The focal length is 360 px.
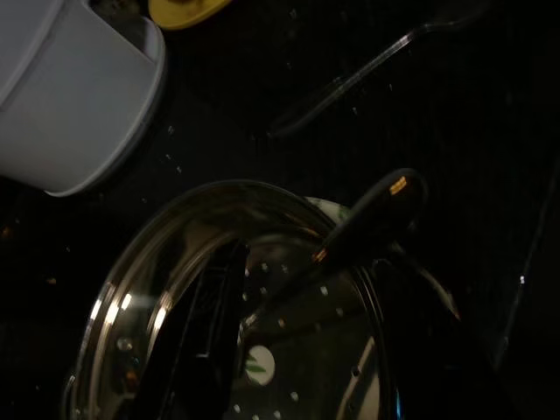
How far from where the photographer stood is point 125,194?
0.352 meters

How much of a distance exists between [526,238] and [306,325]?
0.352 feet

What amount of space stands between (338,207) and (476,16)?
0.144m

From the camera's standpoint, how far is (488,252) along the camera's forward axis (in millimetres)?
164

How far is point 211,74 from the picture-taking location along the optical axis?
338 mm

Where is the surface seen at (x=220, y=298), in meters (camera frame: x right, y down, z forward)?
(-0.014, 0.021, 0.081)

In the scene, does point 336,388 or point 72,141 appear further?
point 72,141

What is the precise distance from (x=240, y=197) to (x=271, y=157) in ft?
0.291

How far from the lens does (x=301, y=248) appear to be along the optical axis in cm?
17.4

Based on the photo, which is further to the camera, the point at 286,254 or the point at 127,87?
the point at 127,87

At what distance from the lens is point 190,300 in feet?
0.268

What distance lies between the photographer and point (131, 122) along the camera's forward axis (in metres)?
0.361

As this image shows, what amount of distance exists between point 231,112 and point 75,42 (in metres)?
0.148

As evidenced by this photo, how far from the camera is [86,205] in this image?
38.9 centimetres

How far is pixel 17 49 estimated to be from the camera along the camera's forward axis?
280 mm

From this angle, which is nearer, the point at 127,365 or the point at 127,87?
the point at 127,365

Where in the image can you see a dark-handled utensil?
(376, 210)

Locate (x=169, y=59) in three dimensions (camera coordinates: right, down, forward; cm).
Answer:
(-12.2, -16.1, 39.4)
